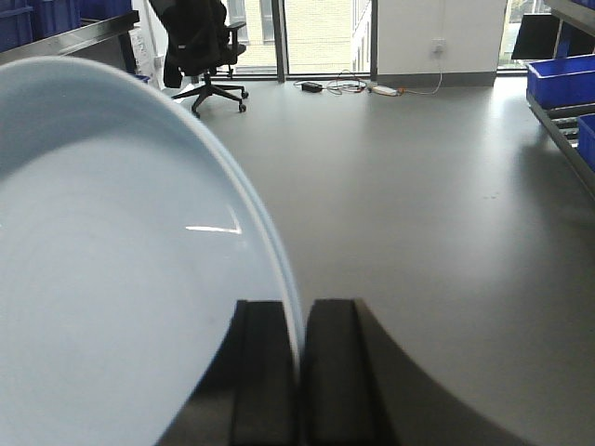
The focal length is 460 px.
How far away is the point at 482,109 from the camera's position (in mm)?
3123

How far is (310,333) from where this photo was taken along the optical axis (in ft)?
0.326

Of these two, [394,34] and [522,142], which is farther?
[394,34]

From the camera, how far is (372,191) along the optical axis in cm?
222.4

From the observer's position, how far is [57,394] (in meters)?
0.177

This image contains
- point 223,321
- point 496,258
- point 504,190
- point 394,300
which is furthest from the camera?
point 504,190

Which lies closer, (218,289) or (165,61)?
(218,289)

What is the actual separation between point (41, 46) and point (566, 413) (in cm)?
241.2

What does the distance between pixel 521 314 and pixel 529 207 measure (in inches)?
27.72

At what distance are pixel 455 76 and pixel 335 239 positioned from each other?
2.344 m

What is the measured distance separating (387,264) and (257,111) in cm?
208.4

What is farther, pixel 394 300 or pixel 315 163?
pixel 315 163

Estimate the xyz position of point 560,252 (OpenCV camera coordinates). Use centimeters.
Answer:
(96.8, 16.7, 171.3)

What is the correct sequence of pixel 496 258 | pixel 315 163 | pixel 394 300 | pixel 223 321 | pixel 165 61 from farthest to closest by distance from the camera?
pixel 165 61 > pixel 315 163 > pixel 496 258 > pixel 394 300 > pixel 223 321

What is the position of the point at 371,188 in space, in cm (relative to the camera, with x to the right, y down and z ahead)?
(36.3, -9.4, 226.3)

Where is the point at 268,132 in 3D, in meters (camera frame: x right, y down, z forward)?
(-0.196, -0.499, 3.055)

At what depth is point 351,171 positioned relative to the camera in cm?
244.4

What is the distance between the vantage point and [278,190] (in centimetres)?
231.3

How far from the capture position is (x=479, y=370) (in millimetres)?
1284

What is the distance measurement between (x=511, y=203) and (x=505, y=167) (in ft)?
1.227

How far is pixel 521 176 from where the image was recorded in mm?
2254

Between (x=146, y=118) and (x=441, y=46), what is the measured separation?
12.406 ft

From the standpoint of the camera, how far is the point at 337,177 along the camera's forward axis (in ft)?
7.807
